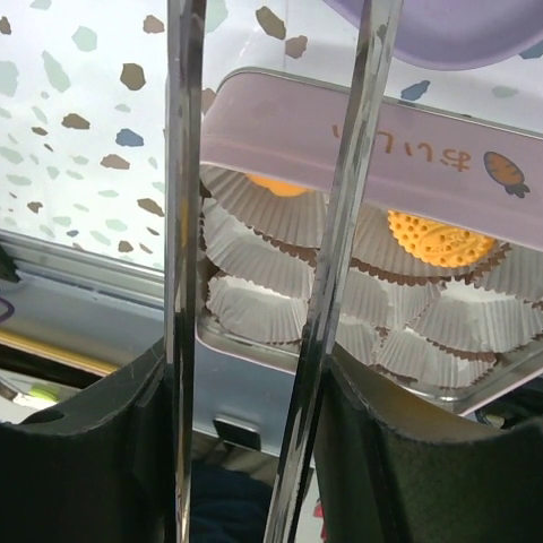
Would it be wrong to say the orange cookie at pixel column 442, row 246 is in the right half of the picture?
No

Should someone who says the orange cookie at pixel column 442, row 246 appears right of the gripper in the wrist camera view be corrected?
No

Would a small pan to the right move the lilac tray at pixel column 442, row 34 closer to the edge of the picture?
No

